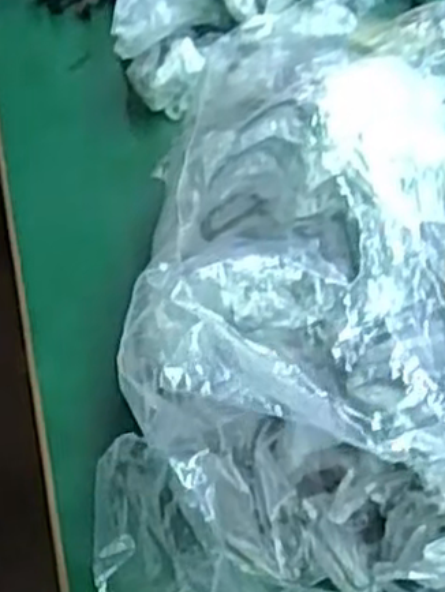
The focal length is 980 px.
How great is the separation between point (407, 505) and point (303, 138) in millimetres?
151

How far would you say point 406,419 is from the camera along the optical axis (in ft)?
1.222

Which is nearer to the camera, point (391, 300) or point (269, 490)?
point (391, 300)

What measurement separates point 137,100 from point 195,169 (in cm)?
20.2

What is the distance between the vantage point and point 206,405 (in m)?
0.402

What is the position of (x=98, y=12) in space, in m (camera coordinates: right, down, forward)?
(-0.078, -0.177, 0.637)

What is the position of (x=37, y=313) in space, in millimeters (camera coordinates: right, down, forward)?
(-101, 9, 532)

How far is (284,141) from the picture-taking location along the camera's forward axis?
39.1 cm

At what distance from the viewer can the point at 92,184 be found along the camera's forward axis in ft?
1.843

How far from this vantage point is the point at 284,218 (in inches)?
15.86

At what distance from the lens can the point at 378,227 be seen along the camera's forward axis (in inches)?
14.68

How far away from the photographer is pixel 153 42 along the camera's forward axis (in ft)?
1.879

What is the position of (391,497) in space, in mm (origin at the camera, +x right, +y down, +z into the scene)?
(68, 82, 395)

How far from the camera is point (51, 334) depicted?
520 mm

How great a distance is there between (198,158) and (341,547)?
0.178 metres

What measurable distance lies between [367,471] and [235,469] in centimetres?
5.5

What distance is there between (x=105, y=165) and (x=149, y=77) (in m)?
0.062

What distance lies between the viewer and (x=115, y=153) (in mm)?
563

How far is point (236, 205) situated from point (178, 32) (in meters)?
0.211
